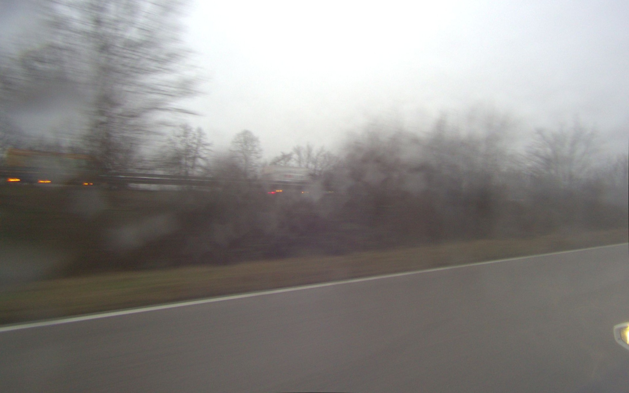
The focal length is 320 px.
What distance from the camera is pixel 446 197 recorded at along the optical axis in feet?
49.6

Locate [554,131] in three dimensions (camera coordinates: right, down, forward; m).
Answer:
(20.17, -5.45, 27.33)

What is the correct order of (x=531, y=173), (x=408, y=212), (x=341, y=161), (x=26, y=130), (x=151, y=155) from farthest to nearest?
(x=531, y=173), (x=341, y=161), (x=408, y=212), (x=151, y=155), (x=26, y=130)

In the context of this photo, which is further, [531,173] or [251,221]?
[531,173]

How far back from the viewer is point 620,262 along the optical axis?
8.35m

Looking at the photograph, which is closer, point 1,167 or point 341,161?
point 1,167

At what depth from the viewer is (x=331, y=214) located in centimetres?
1216

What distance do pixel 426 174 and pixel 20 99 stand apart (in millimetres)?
14046

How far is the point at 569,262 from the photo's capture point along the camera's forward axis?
8.03 metres

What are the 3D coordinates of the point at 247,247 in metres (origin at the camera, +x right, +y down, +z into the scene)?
(-2.13, 1.44, 9.95)

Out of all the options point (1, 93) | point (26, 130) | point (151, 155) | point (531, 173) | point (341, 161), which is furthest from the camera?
point (531, 173)

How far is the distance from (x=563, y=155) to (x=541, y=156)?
1.42 meters

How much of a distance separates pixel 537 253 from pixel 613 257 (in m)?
1.78

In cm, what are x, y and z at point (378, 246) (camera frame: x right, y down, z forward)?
(218, 162, 1134)

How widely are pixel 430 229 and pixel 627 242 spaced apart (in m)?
7.50

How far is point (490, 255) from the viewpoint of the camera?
8.75m

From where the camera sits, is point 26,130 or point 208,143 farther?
point 208,143

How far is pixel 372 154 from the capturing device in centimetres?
1399

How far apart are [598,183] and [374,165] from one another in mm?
30655

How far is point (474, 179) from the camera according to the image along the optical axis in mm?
15716

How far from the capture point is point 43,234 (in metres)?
8.81

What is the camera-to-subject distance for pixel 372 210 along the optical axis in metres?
12.3

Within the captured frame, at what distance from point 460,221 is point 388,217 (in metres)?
3.93
